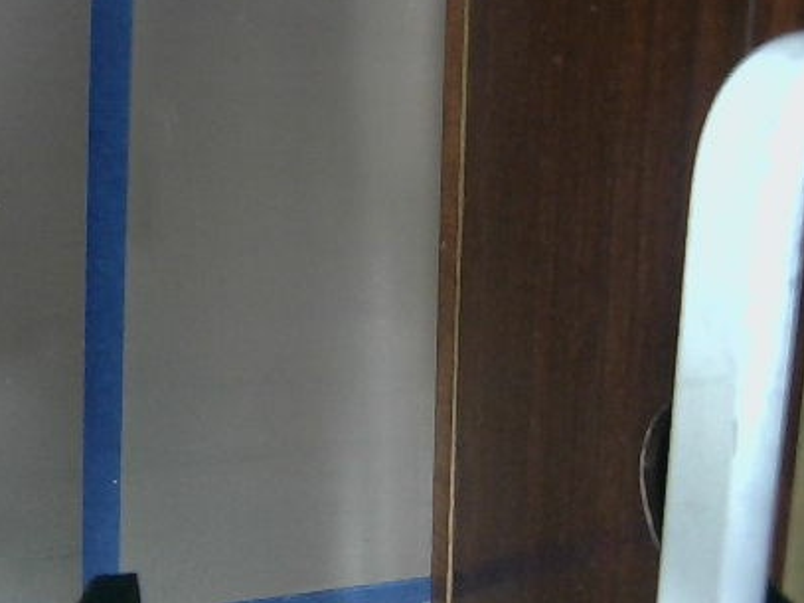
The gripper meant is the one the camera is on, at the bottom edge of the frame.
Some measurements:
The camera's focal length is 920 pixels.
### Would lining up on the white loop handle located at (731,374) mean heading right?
yes

